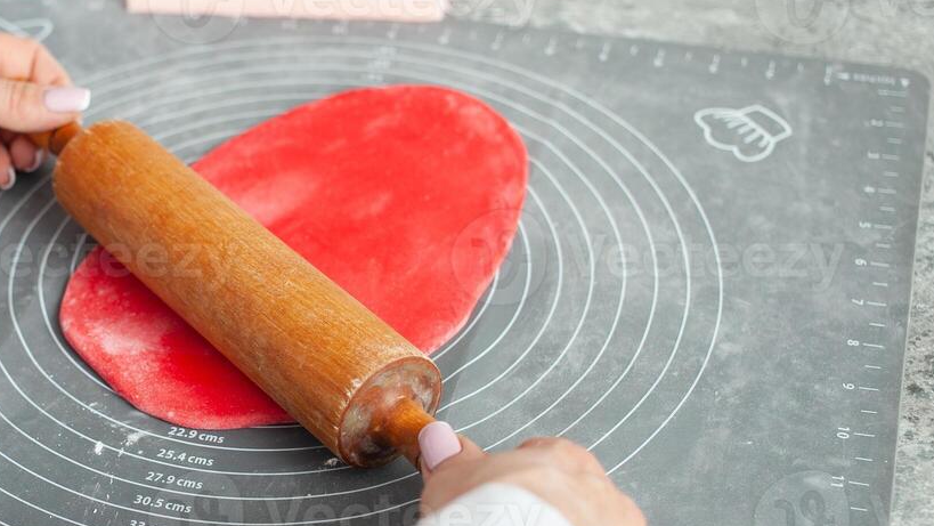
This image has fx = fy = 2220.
the wooden rolling pin at [249, 293] real width (centimeters): 4.5
the red fondant dough at [342, 217] depth from viewpoint (centimeters): 90.4
